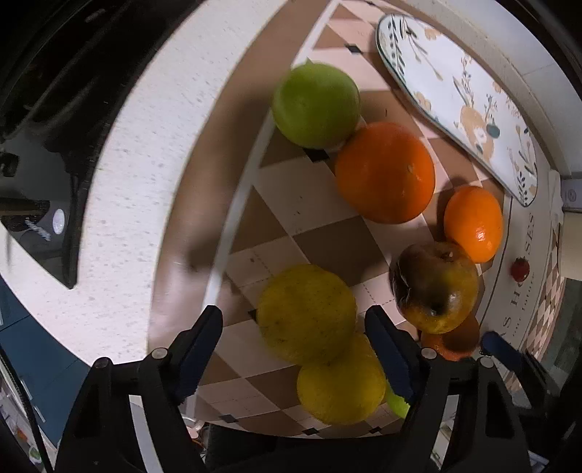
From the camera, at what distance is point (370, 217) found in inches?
4.28

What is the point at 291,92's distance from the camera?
0.262 ft

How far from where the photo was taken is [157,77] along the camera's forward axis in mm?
106

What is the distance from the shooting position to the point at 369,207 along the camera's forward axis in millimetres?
102

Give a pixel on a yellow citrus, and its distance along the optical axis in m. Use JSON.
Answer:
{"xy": [307, 313], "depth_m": 0.098}

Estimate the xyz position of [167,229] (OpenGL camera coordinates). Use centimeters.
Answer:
(-7.8, 1.1, -12.3)

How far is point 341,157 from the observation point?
10.2cm

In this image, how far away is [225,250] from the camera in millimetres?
129

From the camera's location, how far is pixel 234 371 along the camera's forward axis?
13.9cm

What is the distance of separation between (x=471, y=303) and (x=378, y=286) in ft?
0.219

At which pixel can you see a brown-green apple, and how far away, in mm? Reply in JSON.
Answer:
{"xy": [435, 287], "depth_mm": 99}

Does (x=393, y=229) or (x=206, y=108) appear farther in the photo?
(x=393, y=229)

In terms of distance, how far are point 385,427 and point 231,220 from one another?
0.259 m

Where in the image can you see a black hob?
(40, 182)

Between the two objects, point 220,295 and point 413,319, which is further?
point 220,295

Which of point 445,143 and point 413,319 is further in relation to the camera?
point 445,143

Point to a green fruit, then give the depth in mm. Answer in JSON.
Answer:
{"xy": [317, 104], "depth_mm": 80}

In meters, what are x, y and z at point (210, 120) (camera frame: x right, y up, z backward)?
(-0.052, 0.080, -0.118)

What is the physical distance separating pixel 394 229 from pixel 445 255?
1.71 inches

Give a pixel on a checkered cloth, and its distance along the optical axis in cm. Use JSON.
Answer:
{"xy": [309, 204], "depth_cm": 13.3}

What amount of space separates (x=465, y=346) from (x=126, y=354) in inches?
10.23

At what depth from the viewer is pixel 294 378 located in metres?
0.146
